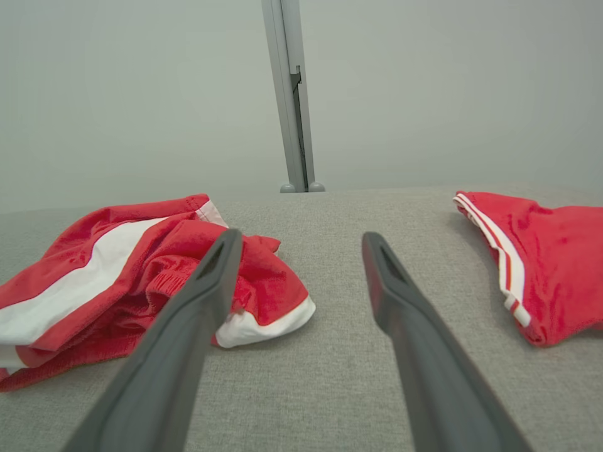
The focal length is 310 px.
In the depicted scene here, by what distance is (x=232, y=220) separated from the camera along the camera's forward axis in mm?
388

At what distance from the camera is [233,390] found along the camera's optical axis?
20.0 cm

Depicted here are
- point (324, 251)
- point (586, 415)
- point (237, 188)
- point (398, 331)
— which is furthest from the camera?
point (237, 188)

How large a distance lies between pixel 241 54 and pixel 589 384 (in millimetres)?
676

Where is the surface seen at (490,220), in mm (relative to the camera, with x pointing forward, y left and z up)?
(281, -175, 5)

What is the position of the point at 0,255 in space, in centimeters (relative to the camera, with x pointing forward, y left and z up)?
(38.5, 38.9, -3.8)

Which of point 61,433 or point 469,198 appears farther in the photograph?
point 469,198

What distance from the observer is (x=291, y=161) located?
28.10 inches

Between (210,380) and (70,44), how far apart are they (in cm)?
77.7

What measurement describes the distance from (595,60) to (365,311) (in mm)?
660

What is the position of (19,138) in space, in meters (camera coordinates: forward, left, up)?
(0.773, 0.735, 0.228)

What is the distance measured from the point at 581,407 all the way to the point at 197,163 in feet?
2.48

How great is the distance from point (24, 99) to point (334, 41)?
2.443ft

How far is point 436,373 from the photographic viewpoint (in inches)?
2.42

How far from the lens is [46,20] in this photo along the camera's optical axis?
607 millimetres

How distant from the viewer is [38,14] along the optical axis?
0.60 metres

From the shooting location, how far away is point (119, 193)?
825 millimetres

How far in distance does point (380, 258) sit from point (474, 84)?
63.2 cm

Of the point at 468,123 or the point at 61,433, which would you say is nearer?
the point at 61,433

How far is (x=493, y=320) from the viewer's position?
222 mm

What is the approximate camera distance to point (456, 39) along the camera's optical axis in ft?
1.75

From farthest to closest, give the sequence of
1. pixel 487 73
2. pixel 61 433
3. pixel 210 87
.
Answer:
pixel 210 87, pixel 487 73, pixel 61 433

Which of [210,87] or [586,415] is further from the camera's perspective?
[210,87]
